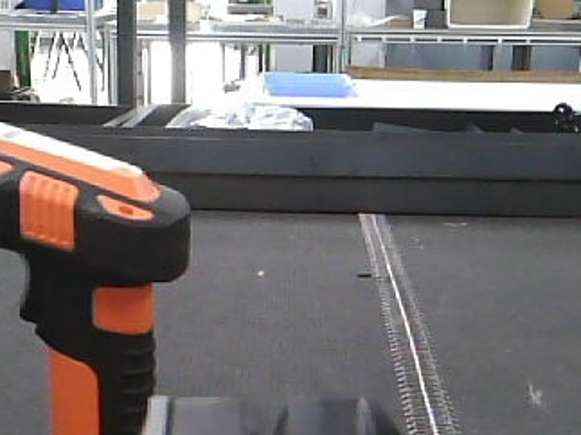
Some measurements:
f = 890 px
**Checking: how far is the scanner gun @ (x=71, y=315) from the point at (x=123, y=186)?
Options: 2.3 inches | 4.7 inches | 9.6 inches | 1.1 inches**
2.3 inches

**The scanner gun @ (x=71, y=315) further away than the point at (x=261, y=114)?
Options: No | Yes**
No

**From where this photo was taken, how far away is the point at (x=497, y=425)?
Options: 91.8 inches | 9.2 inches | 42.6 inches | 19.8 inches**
19.8 inches

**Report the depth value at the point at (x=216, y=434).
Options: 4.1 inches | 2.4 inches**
4.1 inches

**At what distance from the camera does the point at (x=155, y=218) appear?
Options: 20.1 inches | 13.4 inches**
13.4 inches

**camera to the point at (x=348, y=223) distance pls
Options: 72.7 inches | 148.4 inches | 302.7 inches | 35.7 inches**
35.7 inches

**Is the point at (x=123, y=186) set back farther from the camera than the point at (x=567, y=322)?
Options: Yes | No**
No

